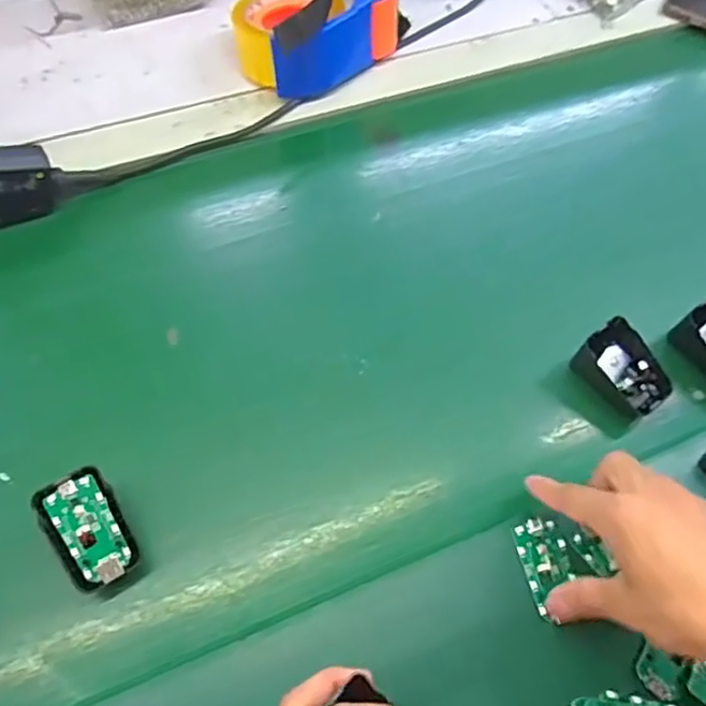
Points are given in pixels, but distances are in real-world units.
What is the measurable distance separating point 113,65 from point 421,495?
0.511m

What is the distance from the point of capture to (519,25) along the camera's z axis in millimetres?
725

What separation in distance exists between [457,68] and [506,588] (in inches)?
19.97

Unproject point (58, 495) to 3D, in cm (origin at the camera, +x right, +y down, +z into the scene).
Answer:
(-18.1, 8.7, 38.9)

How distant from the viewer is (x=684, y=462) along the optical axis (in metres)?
0.473

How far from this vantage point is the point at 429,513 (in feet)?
1.433

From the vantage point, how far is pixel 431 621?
41.0cm

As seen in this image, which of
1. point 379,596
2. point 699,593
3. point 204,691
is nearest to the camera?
point 699,593

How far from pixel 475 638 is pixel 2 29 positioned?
70.9 centimetres

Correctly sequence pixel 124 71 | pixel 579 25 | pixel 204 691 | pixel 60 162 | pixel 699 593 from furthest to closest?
1. pixel 579 25
2. pixel 124 71
3. pixel 60 162
4. pixel 204 691
5. pixel 699 593

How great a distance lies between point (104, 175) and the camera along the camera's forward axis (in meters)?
0.548

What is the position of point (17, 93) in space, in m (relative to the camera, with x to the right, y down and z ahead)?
(-0.317, -0.244, 0.604)

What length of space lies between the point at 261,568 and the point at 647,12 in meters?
0.719

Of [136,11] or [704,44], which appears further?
[704,44]

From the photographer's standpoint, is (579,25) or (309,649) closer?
(309,649)

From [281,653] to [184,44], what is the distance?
1.909ft

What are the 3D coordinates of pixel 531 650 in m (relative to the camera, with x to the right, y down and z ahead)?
(0.110, 0.184, 0.400)

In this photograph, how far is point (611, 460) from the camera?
16.08 inches

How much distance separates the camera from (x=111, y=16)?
2.163 ft

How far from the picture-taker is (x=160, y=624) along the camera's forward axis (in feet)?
1.280

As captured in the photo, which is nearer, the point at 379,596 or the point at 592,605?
the point at 592,605

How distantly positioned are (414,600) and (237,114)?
17.77 inches

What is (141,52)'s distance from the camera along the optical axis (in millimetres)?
648
